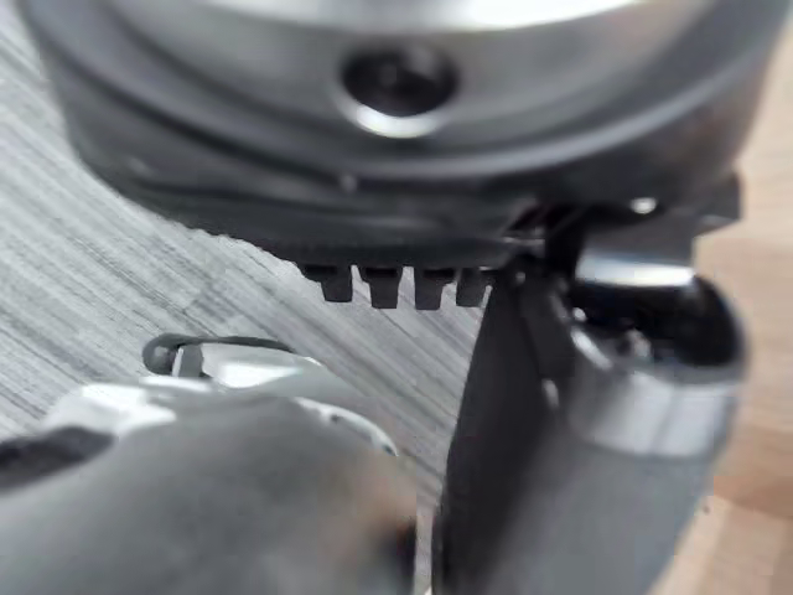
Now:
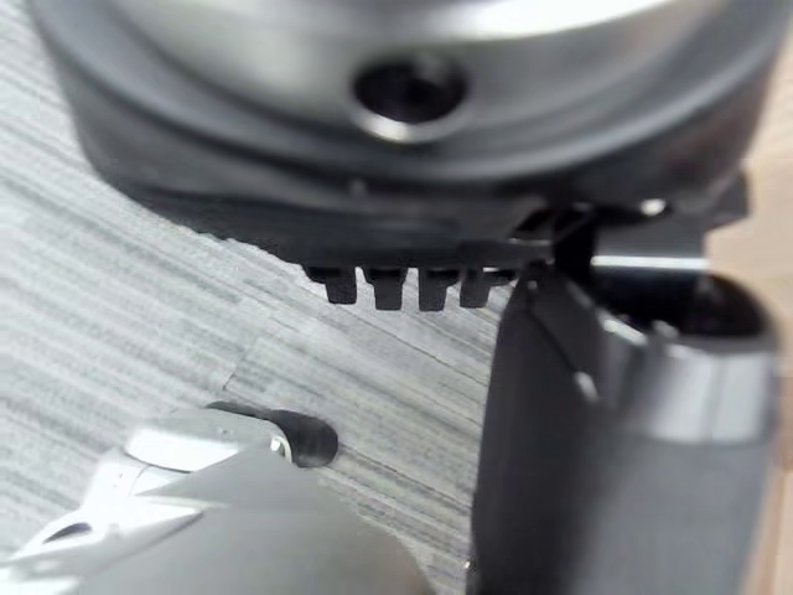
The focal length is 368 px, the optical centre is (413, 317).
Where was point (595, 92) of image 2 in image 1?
moved
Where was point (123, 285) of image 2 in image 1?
[92, 181]
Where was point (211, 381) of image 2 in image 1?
[171, 301]
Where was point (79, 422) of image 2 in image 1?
[26, 313]
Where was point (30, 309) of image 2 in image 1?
out of view
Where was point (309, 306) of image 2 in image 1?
hidden
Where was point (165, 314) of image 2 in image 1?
[133, 222]
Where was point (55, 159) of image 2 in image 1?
hidden
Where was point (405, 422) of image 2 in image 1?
[355, 378]
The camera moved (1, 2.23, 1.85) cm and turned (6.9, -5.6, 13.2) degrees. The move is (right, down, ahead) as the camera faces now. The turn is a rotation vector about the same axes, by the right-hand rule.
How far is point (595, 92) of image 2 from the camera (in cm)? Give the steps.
Match in image 1: it moved, so can't triangulate
Estimated depth ≈ 4.3 cm
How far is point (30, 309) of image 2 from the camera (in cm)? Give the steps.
Match in image 1: out of view, so can't triangulate
Estimated depth ≈ 48.5 cm
